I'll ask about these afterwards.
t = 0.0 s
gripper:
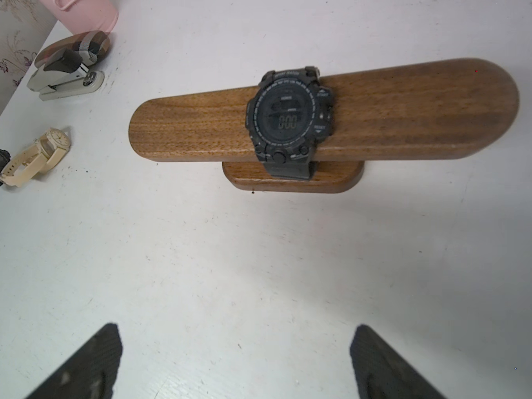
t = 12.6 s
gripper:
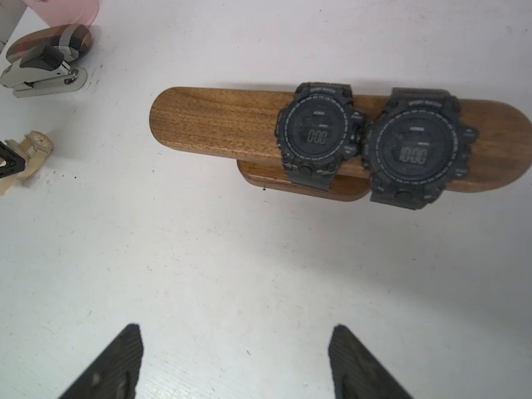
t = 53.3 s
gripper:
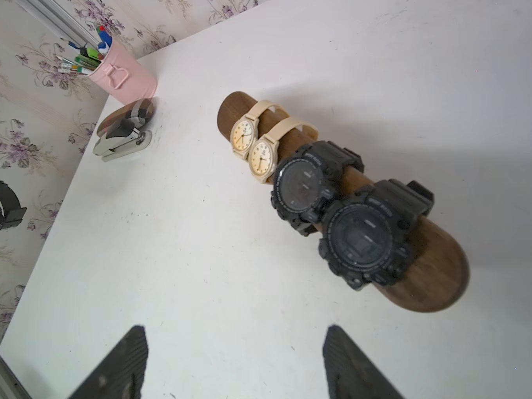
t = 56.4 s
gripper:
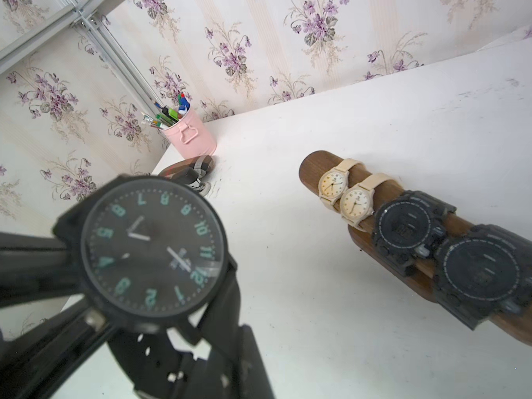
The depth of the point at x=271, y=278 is 37.1 cm.
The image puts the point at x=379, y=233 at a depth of 24.6 cm.
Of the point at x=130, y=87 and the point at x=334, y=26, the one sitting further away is the point at x=130, y=87.
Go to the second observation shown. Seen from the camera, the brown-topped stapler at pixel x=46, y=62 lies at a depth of 32.6 cm.
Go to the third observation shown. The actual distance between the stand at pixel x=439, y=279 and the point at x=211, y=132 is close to 34.7 cm.
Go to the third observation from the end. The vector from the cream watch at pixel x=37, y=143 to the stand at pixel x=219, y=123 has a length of 30.3 cm.
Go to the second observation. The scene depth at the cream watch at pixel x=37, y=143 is 32.0 cm.
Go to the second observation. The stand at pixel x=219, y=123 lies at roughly 19.8 cm from the camera.
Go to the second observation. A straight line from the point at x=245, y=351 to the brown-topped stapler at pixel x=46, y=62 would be 42.7 cm long.
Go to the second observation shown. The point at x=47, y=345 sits 26.2 cm from the camera.
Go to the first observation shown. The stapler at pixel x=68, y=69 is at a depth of 35.8 cm.
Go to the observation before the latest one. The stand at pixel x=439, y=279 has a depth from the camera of 15.9 cm.
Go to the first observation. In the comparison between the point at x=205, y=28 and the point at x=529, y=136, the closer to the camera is the point at x=529, y=136.
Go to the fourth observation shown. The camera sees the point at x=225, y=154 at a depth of 61.7 cm.
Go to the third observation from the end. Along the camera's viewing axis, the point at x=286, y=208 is 25.9 cm out.
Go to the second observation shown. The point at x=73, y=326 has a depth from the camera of 26.3 cm.
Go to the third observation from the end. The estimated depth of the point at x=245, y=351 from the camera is 23.0 cm.
